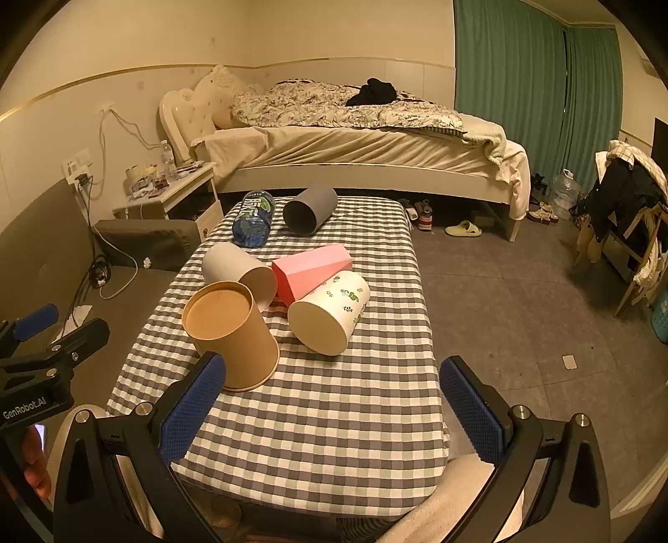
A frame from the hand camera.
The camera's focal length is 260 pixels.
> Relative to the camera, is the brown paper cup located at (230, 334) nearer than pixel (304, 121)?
Yep
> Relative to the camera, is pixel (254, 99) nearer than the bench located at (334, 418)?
Nope
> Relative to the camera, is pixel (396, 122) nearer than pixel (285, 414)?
Nope
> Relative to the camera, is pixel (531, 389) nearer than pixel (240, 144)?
Yep
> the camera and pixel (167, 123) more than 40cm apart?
Yep
